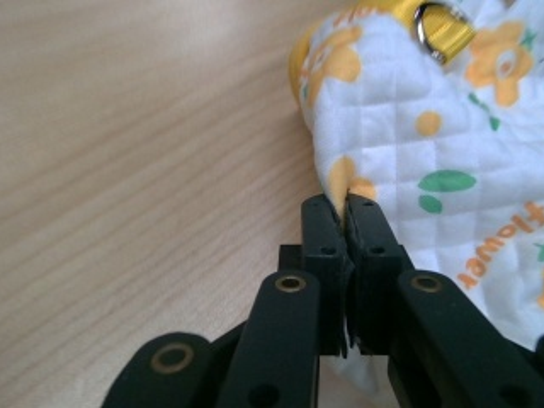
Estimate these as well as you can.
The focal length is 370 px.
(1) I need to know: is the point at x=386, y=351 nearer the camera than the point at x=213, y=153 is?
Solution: yes
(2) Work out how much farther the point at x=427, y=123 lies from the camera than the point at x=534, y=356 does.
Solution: 35 millimeters
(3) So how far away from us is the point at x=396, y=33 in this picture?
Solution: 94 millimeters
